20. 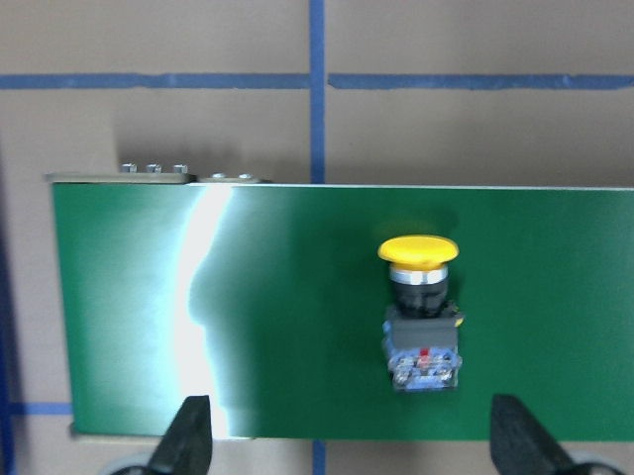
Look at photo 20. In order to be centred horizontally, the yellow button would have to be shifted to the left.
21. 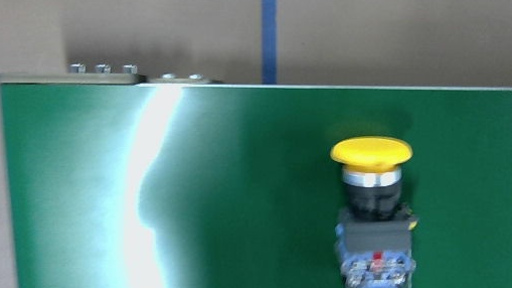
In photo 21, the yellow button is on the right.
